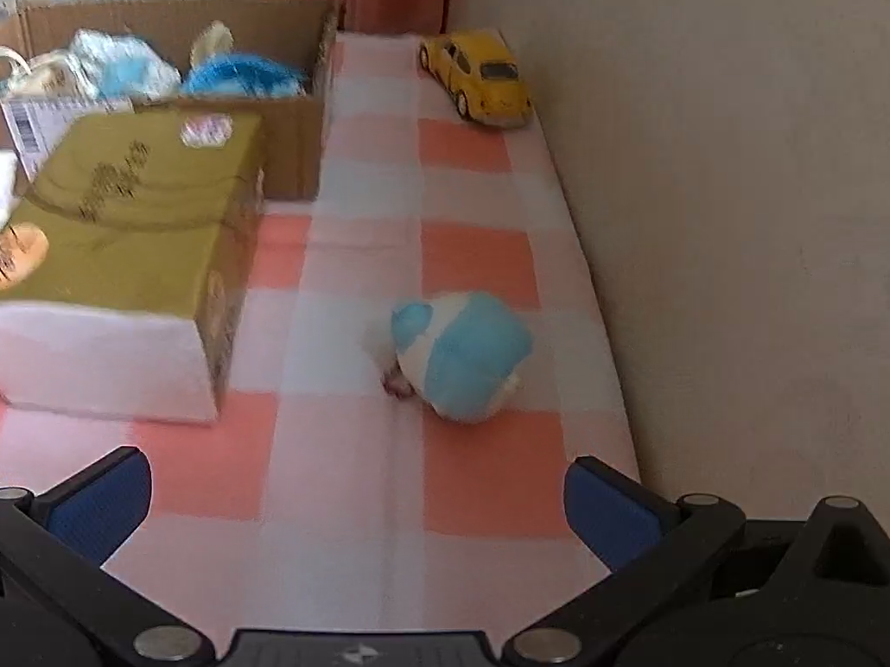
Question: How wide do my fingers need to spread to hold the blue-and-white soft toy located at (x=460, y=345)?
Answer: about 4.9 centimeters

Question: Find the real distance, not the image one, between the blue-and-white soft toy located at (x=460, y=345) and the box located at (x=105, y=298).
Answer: about 12.0 centimeters

